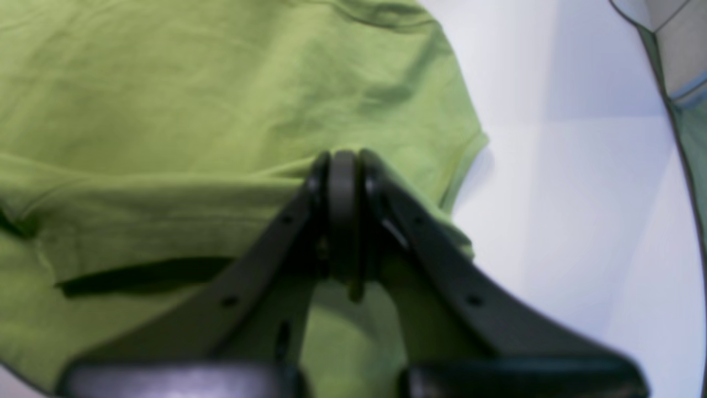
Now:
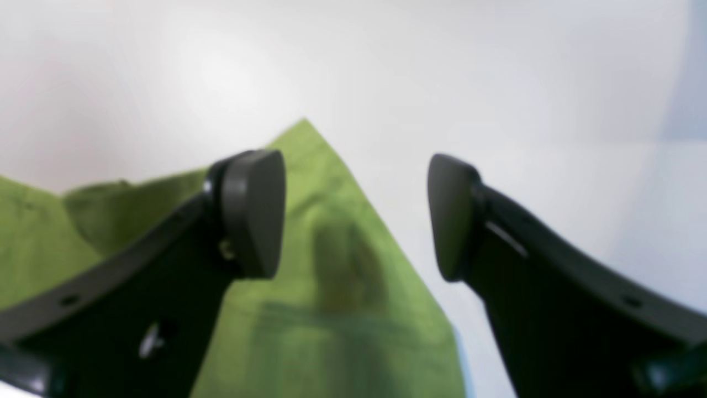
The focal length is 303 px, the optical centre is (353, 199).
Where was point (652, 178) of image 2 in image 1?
[547, 139]
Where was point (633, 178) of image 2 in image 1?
[536, 139]
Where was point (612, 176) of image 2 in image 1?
[524, 138]
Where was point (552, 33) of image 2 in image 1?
[465, 55]
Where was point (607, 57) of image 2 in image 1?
[501, 69]
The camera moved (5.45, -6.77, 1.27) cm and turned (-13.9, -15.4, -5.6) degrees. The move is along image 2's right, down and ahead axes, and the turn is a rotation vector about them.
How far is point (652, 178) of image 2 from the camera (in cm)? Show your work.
Same point in image 1: (547, 139)
Lens distortion: small
Corrected for the turn = (547, 139) rotated by (13.9, 15.4, 5.6) degrees = (730, 60)
Shift in y = 60 − 178 = -118 px
Pixels from centre = 60 − 199 = -139 px
Depth = (focal length × move down − pixels from centre × move ahead) ÷ shift = (303 × (-6.77) − (-139) × 1.27) ÷ (-118) = (-2051.31 − (-176.53)) ÷ (-118) = -1874.78 ÷ (-118) = 15.9 cm
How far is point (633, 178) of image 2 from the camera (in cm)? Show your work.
Same point in image 1: (536, 139)
Lens distortion: small
Corrected for the turn = (536, 139) rotated by (13.9, 15.4, 5.6) degrees = (710, 59)
Shift in y = 59 − 178 = -119 px
Pixels from centre = 59 − 199 = -140 px
Depth = (focal length × move down − pixels from centre × move ahead) ÷ shift = (303 × (-6.77) − (-140) × 1.27) ÷ (-119) = (-2051.31 − (-177.8)) ÷ (-119) = -1873.51 ÷ (-119) = 15.7 cm
